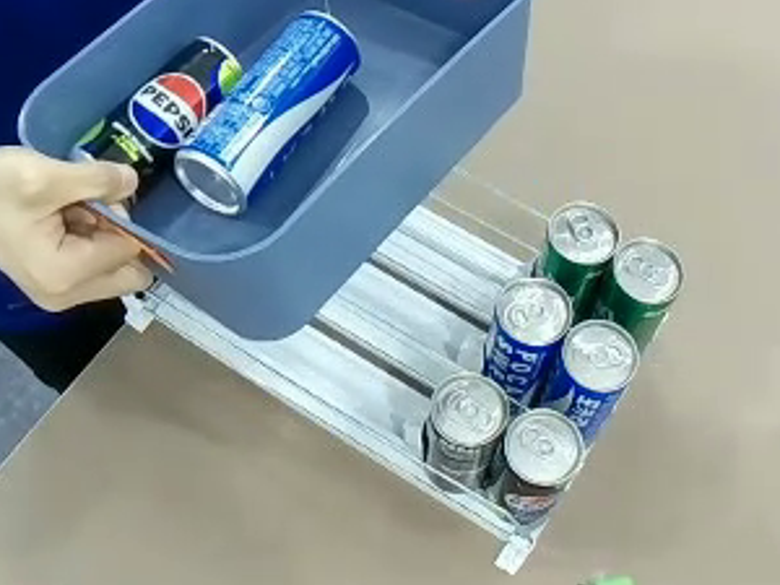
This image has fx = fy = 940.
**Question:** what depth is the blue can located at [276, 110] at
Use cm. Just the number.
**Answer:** 53.0

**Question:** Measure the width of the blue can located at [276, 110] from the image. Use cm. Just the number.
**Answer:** 4.4

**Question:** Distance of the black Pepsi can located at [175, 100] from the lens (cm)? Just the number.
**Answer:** 53.9

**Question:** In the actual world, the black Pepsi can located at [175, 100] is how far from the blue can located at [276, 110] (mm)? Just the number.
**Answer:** 62

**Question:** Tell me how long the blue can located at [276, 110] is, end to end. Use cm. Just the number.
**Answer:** 13.9

